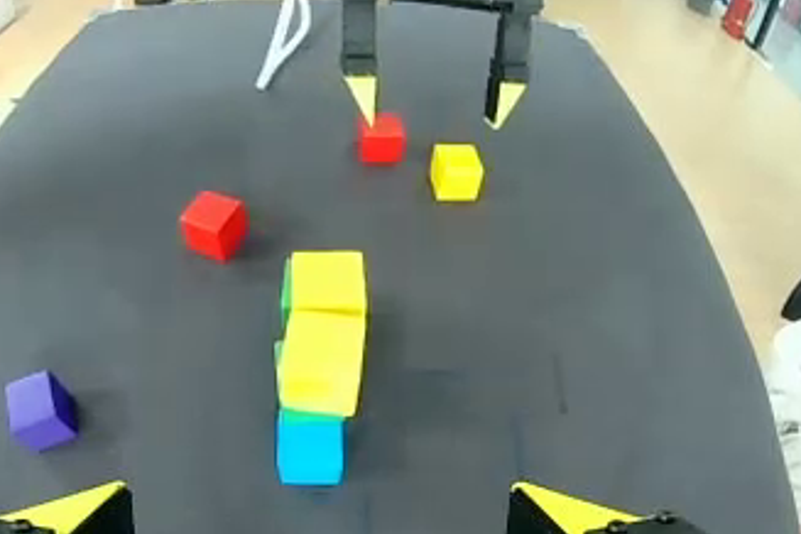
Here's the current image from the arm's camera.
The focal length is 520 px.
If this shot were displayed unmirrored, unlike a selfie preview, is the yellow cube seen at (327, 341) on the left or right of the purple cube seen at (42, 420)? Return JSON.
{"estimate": "right"}
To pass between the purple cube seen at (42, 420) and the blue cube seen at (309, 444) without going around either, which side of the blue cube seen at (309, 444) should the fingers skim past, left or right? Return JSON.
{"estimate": "left"}
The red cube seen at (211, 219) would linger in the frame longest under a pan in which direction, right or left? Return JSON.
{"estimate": "left"}
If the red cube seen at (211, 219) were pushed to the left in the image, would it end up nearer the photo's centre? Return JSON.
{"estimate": "no"}
